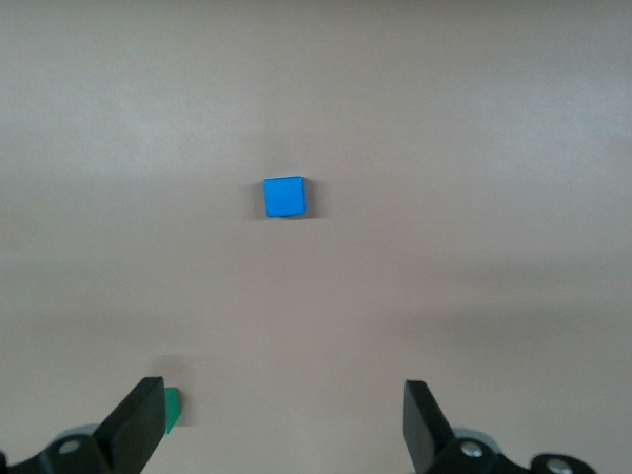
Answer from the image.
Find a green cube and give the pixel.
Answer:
[173, 410]
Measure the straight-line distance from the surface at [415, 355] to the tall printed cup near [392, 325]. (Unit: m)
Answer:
I'd need a view that shows the tall printed cup, and this one doesn't.
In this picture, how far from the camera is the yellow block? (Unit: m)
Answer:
I don't see any yellow block in this image.
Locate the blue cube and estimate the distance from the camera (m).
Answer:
[283, 196], 0.526 m
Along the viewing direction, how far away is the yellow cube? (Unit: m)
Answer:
I don't see any yellow cube in this image.
